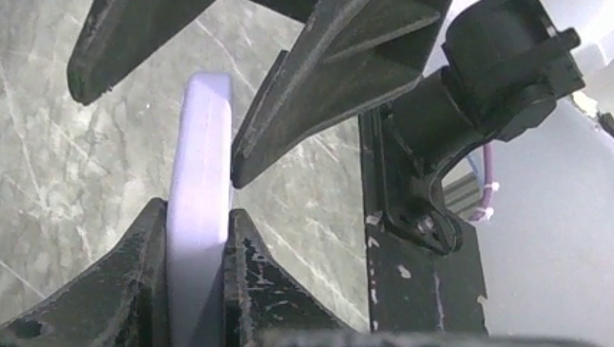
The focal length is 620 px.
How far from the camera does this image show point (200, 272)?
10.1cm

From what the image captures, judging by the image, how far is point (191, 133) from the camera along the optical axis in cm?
13.4

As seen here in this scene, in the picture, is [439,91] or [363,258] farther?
[439,91]

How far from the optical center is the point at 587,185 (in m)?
0.777

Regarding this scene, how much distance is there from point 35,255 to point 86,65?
144mm

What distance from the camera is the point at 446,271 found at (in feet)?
1.564

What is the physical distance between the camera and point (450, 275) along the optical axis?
47.8 centimetres

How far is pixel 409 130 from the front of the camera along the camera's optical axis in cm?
49.0

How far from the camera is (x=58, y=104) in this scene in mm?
311

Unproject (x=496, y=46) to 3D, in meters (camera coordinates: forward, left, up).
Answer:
(0.427, -0.125, 0.085)

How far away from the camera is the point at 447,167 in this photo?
0.501 meters

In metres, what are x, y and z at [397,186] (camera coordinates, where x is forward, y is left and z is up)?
(0.475, -0.066, -0.009)

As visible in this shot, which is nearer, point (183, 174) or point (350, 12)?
point (183, 174)

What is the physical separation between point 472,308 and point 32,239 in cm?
32.7

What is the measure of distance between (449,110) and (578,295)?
260 mm

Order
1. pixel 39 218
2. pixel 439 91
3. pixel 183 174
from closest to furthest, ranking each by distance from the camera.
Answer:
pixel 183 174
pixel 39 218
pixel 439 91

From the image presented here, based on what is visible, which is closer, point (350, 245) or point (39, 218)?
point (39, 218)

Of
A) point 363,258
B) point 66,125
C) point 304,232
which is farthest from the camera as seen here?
point 363,258

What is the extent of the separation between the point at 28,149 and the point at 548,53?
31.9cm

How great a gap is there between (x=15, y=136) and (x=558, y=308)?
47.8 centimetres

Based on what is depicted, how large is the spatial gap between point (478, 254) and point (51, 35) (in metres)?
0.365

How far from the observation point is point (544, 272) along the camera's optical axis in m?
0.587

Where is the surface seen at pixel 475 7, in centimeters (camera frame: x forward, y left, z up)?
(44.1, -11.5, 11.5)
